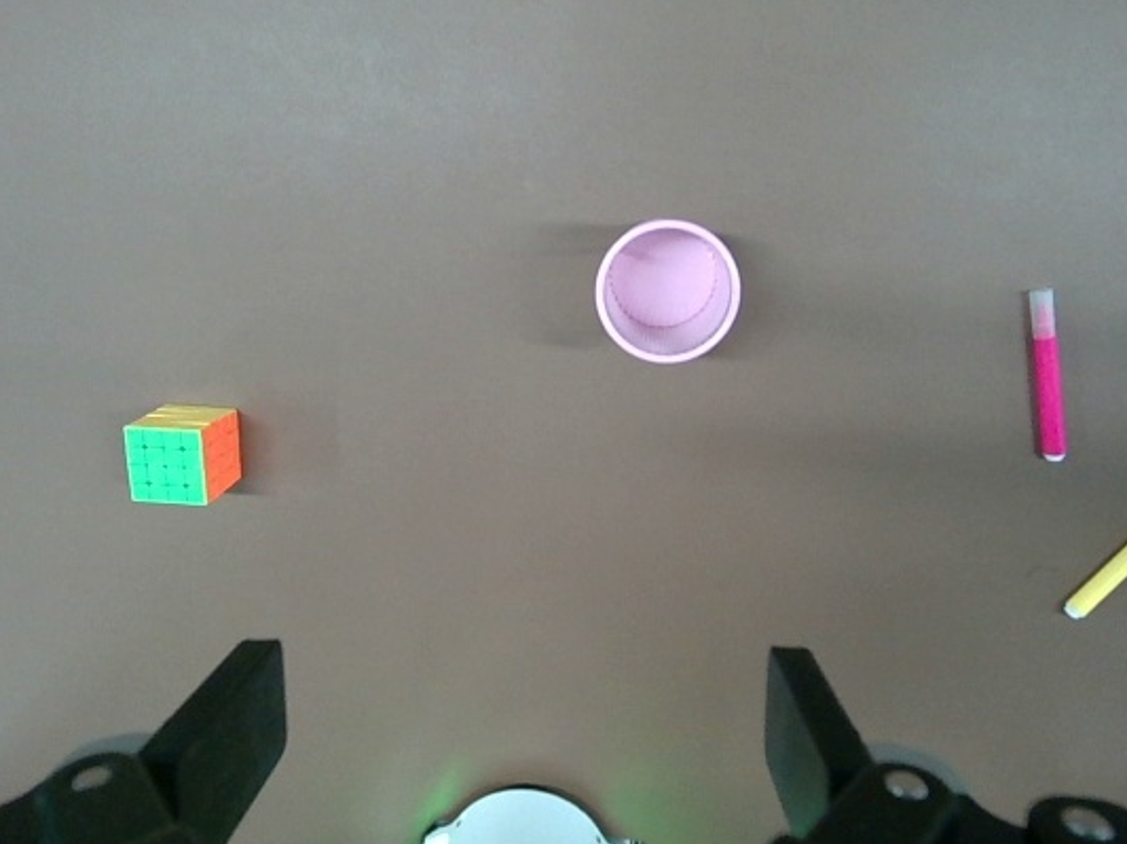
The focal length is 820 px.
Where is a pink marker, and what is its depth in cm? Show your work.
Location: (1047, 373)
Edges: (1040, 288), (1054, 459)
Span in the image = sqrt((1054 - 1040)**2 + (459 - 288)**2) = 172 px
Physical span ~ 12.7 cm
Depth = focal length * physical span / span in the image = 820 * 12.7 / 172 = 60.5 cm
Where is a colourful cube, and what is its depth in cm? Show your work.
Location: (182, 457)
Edges: (182, 405), (182, 504)
Span in the image = 504 - 405 = 99 px
Physical span ~ 7.9 cm
Depth = focal length * physical span / span in the image = 820 * 7.9 / 99 = 65.4 cm
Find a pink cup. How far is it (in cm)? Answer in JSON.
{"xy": [671, 290], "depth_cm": 59.6}
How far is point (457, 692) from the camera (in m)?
0.70
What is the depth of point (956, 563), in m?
0.64
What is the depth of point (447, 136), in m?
0.59
